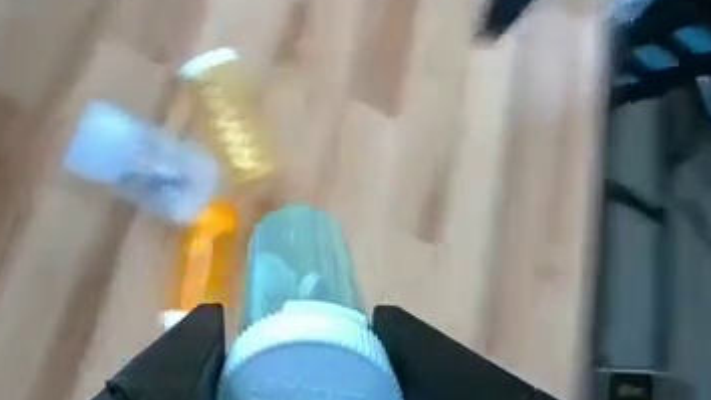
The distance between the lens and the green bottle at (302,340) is 0.085 metres.
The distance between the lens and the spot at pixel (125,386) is 0.070 metres.
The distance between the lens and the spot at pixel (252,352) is 0.085 metres.
